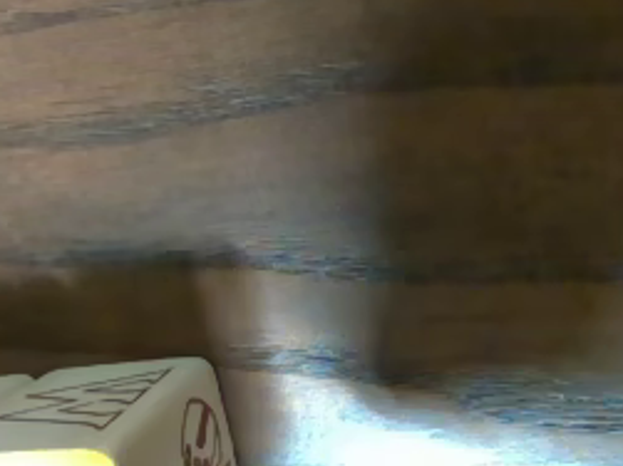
### Tell me the distance from the camera to the point at [135, 13].
11.1 cm.

### Depth reading at the point at [323, 135]?
10.7 cm.

### Find the distance between the point at [110, 412] and the camera.
10.2 cm.

### So how far away from us is the point at [574, 355] in this picture?
10.3 cm.

